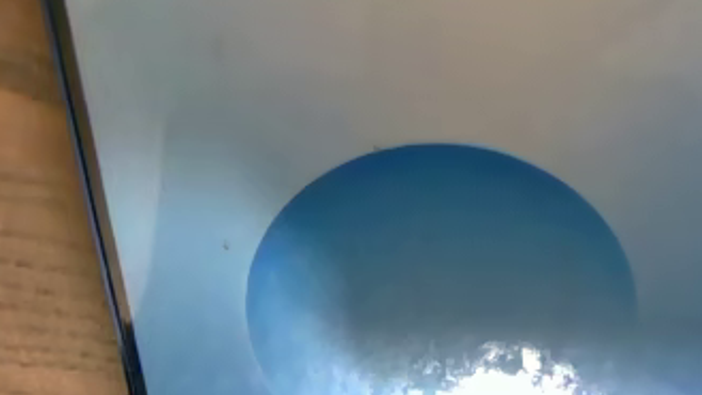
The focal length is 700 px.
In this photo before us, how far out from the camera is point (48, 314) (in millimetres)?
94

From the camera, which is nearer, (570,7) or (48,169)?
(570,7)

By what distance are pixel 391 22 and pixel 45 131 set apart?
0.043 metres

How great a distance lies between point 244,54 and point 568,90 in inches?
1.21

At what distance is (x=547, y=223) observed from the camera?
0.069 m

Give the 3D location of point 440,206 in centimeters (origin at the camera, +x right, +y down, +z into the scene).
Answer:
(0.9, 0.1, 7.0)

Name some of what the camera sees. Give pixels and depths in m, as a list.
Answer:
- phone (442, 148): 0.068 m

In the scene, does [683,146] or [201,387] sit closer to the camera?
[683,146]

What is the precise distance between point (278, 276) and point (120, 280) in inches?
0.71

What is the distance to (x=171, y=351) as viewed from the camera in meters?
0.083

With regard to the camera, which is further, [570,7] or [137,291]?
[137,291]

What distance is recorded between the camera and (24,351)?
0.098m

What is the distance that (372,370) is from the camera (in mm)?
79

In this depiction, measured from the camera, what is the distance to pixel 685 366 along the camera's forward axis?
0.073 m

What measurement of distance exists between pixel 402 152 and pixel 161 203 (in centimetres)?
2.6

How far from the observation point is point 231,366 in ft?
0.268

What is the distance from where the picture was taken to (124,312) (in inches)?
3.23

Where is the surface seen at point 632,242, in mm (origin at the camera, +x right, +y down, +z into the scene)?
(29, 5, 68)
